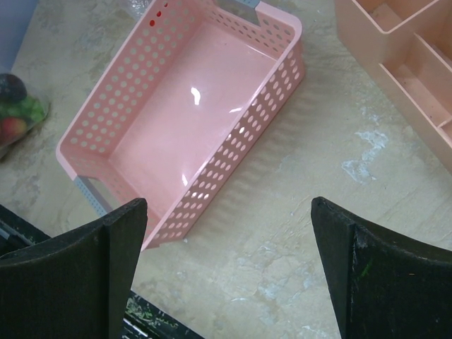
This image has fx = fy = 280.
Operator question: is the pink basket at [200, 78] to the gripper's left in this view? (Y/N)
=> Y
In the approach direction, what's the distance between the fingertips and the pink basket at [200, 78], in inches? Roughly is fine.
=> 11 inches
